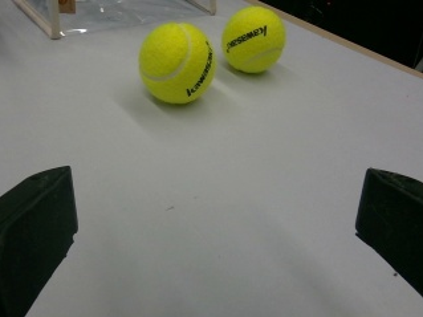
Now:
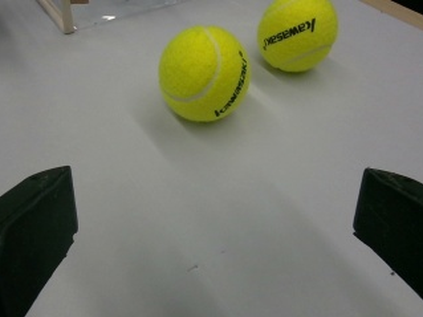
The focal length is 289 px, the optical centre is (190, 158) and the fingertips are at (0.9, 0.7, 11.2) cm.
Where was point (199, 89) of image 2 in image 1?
[174, 68]
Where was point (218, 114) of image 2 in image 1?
[189, 94]
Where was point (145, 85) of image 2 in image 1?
[126, 78]
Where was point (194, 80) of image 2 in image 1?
[169, 60]
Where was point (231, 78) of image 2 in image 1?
[200, 61]
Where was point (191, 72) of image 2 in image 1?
[167, 53]
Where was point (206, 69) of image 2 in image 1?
[179, 52]
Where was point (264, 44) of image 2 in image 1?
[227, 47]
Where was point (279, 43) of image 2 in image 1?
[239, 45]
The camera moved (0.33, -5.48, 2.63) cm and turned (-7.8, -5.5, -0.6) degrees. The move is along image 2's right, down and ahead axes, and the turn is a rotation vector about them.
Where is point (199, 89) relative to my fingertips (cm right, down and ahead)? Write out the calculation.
Same point in image 1: (174, 68)
Lens distortion: small
Corrected for the turn = (174, 68) rotated by (7.8, 5.5, 0.6) degrees = (203, 23)
Parallax in y = 23 - 89 = -66 px
Pixels from centre = 23 - 158 = -135 px
Depth = (focal length × move down - pixels from centre × move ahead) / parallax = (289 × (-5.48) - (-135) × 2.63) / (-66) = (-1583.72 - (-355.05)) / (-66) = -1228.67 / (-66) = 18.6 cm
Right of the camera = (x - centre x) × depth / focal length = (199 - 190) × 18.6 / 289 = 0.6 cm
Down from the camera = (y - centre y) × depth / focal length = (89 - 158) × 18.6 / 289 = -4.4 cm
From the fingertips = (right, down, depth) - fingertips = (0.6, -4.4, 18.6) - (0.9, 0.7, 11.2) = (-0.3, -5.1, 7.4) cm
If I closed now, would that point be between the fingertips? no
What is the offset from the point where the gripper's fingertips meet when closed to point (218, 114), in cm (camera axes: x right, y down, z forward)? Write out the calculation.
Same point in image 1: (189, 94)
Lens distortion: small
Corrected for the turn = (189, 94) rotated by (7.8, 5.5, 0.6) degrees = (218, 51)
Parallax in y = 51 - 114 = -63 px
Pixels from centre = 51 - 158 = -107 px
Depth = (focal length × move down - pixels from centre × move ahead) / parallax = (289 × (-5.48) - (-107) × 2.63) / (-63) = (-1583.72 - (-281.41)) / (-63) = -1302.31 / (-63) = 20.7 cm
Right of the camera = (x - centre x) × depth / focal length = (218 - 190) × 20.7 / 289 = 2.0 cm
Down from the camera = (y - centre y) × depth / focal length = (114 - 158) × 20.7 / 289 = -3.2 cm
From the fingertips = (right, down, depth) - fingertips = (2.0, -3.2, 20.7) - (0.9, 0.7, 11.2) = (1.1, -3.9, 9.5) cm
If I closed now, would that point be between the fingertips? no
